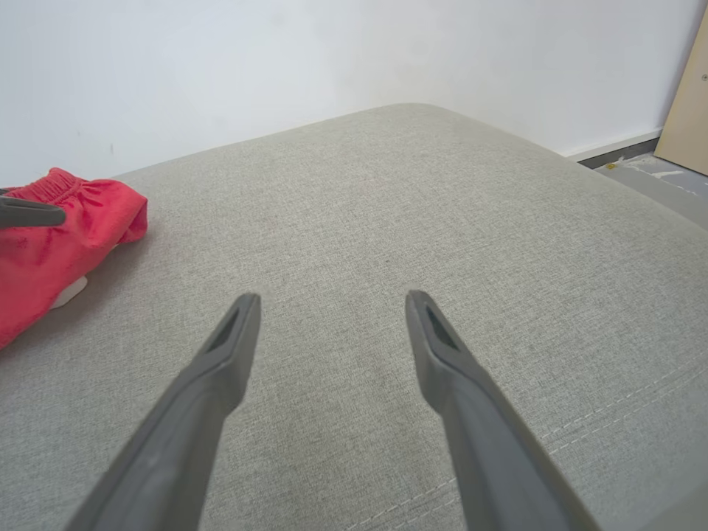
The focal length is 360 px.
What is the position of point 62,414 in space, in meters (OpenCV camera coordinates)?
(-0.158, 0.080, 0.180)

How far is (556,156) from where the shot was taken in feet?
1.177

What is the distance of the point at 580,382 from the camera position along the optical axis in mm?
181

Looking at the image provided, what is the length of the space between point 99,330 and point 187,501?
0.208 m

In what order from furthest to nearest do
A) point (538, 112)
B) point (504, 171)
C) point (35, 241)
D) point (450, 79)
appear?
point (538, 112) → point (450, 79) → point (504, 171) → point (35, 241)

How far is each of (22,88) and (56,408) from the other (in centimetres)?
57.4

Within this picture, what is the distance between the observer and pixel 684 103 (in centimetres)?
85.2

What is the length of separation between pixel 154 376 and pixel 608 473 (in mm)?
239

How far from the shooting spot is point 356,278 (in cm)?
23.5

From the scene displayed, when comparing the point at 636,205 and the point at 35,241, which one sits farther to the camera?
the point at 636,205

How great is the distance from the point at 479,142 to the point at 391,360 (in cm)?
28.3

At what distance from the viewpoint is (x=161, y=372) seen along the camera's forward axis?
0.638 feet

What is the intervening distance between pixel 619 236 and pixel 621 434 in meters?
0.140

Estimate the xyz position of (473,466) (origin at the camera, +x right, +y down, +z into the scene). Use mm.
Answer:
(22, 37, 63)

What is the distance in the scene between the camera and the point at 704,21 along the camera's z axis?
0.766 metres

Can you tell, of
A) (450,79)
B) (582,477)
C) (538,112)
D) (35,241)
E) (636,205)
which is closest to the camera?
(582,477)

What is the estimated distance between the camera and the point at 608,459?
0.538ft

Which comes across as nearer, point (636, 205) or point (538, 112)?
point (636, 205)

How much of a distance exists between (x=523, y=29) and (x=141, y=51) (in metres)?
0.673

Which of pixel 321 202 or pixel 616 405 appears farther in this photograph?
pixel 321 202

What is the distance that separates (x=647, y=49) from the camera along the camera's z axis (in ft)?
2.646

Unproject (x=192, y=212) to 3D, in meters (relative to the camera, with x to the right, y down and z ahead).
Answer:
(-0.140, -0.047, 0.312)

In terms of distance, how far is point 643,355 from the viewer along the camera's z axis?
0.621 ft
